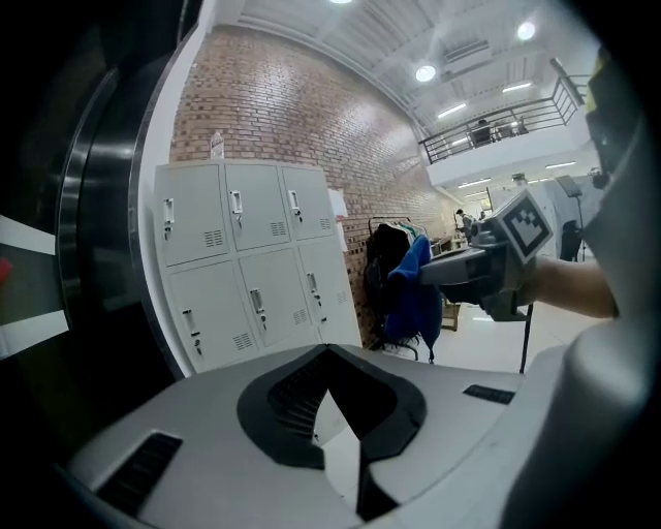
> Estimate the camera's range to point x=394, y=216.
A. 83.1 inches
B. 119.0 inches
A.
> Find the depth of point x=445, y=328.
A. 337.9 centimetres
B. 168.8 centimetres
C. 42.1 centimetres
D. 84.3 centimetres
B.
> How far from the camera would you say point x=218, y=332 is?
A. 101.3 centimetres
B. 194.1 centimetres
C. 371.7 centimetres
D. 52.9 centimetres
D.
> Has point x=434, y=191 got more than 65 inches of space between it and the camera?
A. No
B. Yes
B.
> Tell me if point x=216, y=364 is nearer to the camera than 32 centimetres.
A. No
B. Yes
A.
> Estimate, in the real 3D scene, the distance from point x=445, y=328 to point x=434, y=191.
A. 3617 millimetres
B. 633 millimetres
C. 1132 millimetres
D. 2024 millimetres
A.
